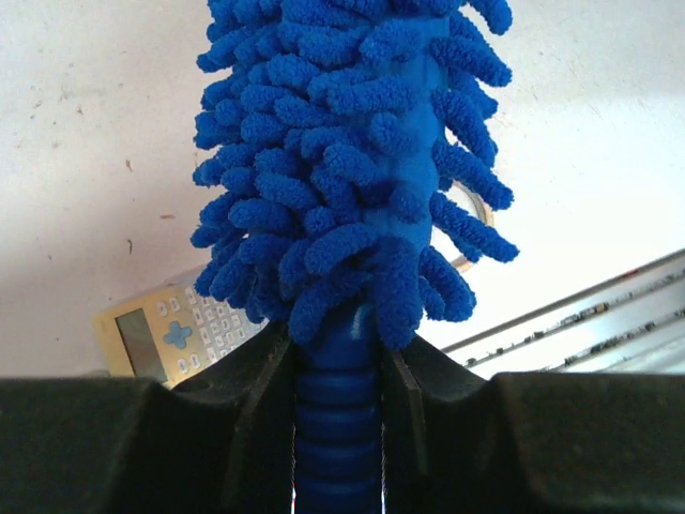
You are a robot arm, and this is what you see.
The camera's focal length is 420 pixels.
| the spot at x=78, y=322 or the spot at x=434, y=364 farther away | spot at x=78, y=322 |
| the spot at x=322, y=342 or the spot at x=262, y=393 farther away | spot at x=322, y=342 |
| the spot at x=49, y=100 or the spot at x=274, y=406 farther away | spot at x=49, y=100 |
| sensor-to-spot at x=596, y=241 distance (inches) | 14.1 |
